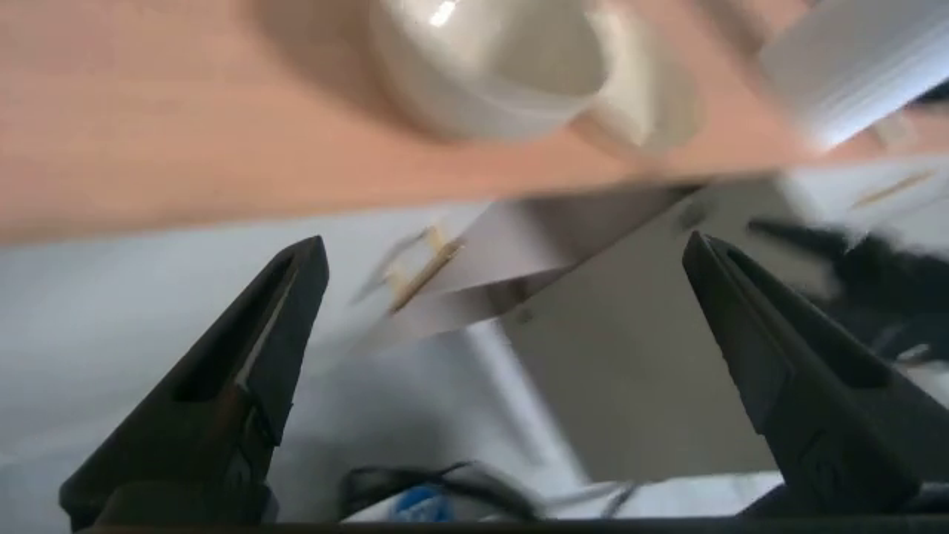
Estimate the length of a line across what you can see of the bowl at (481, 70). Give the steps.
Real size ≈ 12.4 cm
Edges: (383, 70), (608, 70)
Apparent size = 608 − 383 = 225 px
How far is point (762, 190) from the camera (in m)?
0.570
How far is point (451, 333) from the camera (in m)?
1.093
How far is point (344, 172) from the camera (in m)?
0.223
